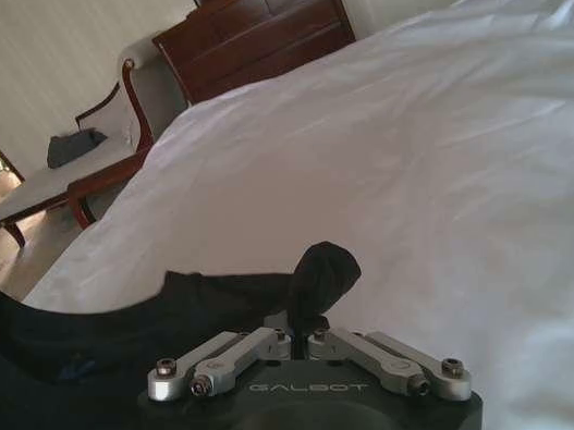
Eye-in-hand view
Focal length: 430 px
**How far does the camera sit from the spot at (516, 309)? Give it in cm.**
30.2 centimetres

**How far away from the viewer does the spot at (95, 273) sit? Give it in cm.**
68.1 centimetres

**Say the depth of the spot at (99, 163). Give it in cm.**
288.8 centimetres

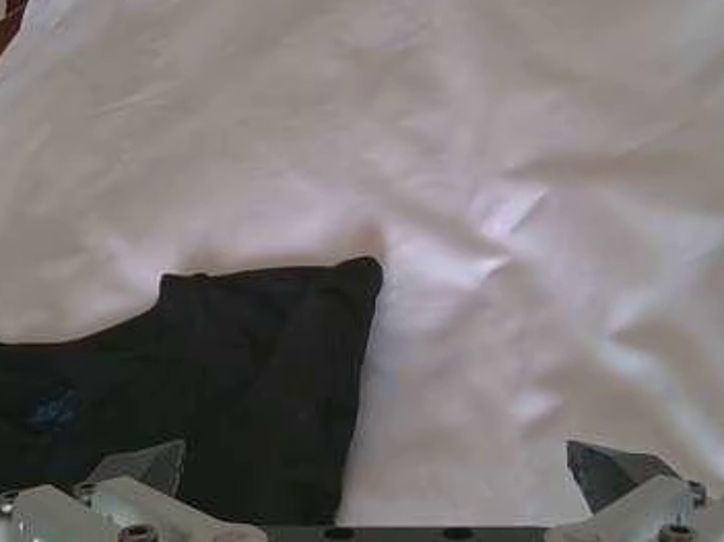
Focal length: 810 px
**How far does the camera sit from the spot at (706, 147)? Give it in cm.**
35.1 centimetres

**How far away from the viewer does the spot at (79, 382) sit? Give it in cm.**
47.0 centimetres

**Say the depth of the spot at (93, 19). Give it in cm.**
95.4 centimetres

